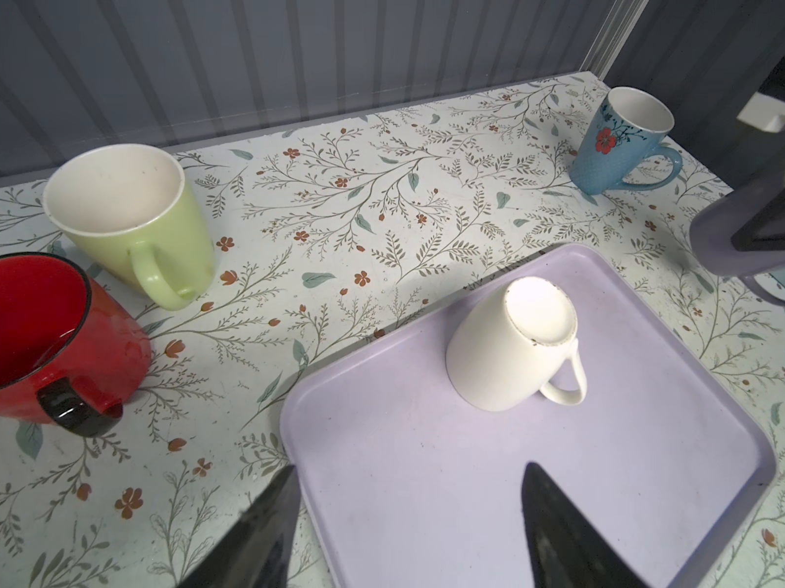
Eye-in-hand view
Relative to the gripper's fingertips, which is closer, the pale green ceramic mug located at x=120, y=201 or the blue mug located at x=640, y=133? the pale green ceramic mug
The lilac plastic tray located at x=656, y=456 is where the glossy white ceramic mug located at x=512, y=344 has to end up. Which way does it move, left or right? right
Is the red enamel mug located at x=41, y=323 beyond a 40cm straight-line reach from the fingertips of the gripper? no
Looking at the frame, which way is the red enamel mug located at x=41, y=323 from the lilac plastic tray located at x=656, y=456, up or down? up
When the glossy white ceramic mug located at x=512, y=344 is moved to the lilac plastic tray located at x=656, y=456, is the motion up or down in the image? down
Tell me whether the blue mug located at x=640, y=133 has to head closer to the camera or farther from the camera to reach the glossy white ceramic mug located at x=512, y=344. closer
